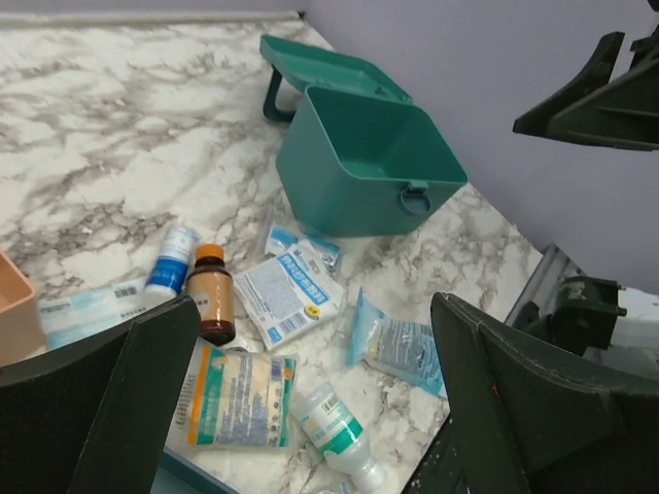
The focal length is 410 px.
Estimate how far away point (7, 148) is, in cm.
40.8
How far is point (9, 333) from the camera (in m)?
0.277
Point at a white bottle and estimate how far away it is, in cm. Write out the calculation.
Pixel: (323, 416)
Edges: (323, 453), (360, 427)
Apparent span = √((360 − 323)² + (453 − 427)²) = 45 px
Physical span ≈ 4.1 cm
Distance from the camera = focal length × physical span / apparent span = 410 × 4.1 / 45 = 37.4 cm
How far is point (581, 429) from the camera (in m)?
0.062
